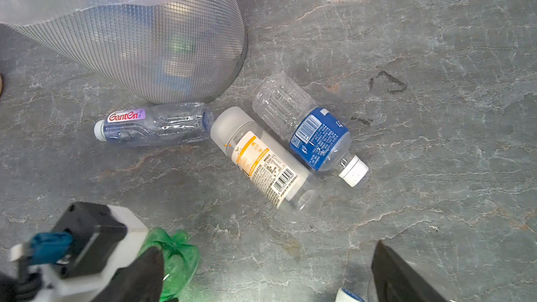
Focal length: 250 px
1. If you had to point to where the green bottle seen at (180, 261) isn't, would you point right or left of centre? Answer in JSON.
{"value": "right"}
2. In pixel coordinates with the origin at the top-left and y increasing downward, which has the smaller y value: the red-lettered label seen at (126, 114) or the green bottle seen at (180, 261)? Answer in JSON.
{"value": "the red-lettered label"}
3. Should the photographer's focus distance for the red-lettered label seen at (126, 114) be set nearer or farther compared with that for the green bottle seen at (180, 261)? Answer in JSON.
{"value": "farther"}
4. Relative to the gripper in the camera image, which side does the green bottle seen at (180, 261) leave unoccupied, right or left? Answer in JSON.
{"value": "right"}
